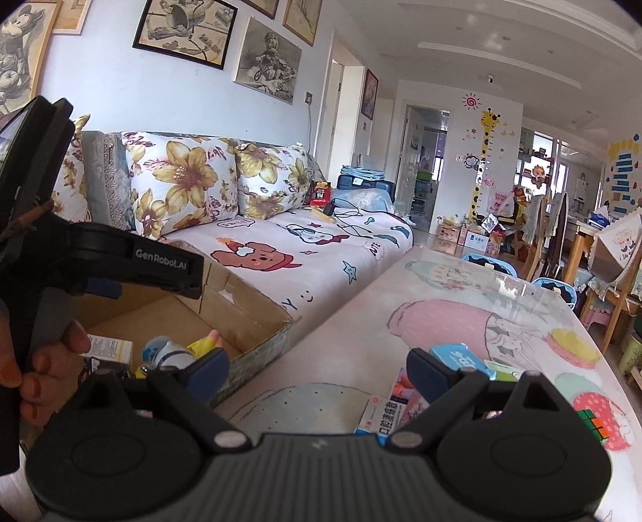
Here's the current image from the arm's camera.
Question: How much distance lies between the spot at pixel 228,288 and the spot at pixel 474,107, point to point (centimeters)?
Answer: 408.2 centimeters.

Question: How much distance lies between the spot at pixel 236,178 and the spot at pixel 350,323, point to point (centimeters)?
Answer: 97.6 centimeters.

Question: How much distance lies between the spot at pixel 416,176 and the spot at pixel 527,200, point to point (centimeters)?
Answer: 184.8 centimeters.

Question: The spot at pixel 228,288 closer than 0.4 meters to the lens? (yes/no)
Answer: Yes.

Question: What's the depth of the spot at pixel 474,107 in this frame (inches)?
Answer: 118.3 inches.

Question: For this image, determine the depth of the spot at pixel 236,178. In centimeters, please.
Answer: 116.0 centimeters.

